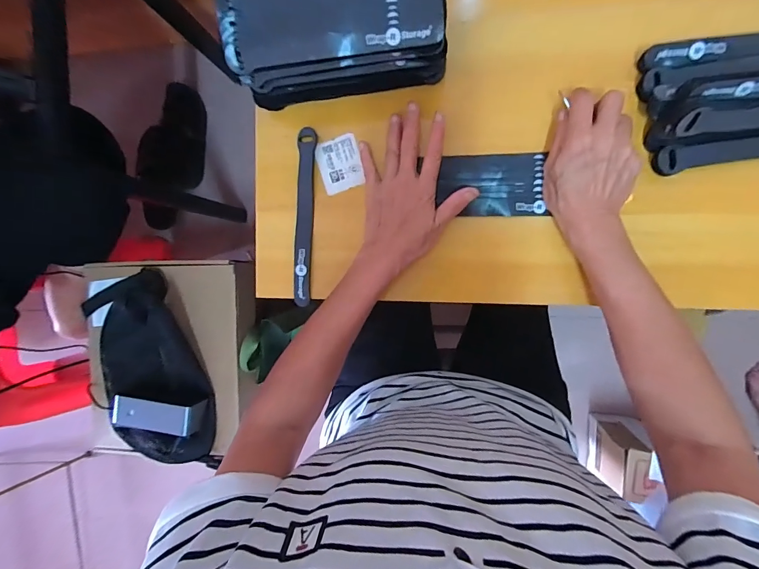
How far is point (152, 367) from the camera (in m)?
0.587
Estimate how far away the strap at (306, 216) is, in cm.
43.7
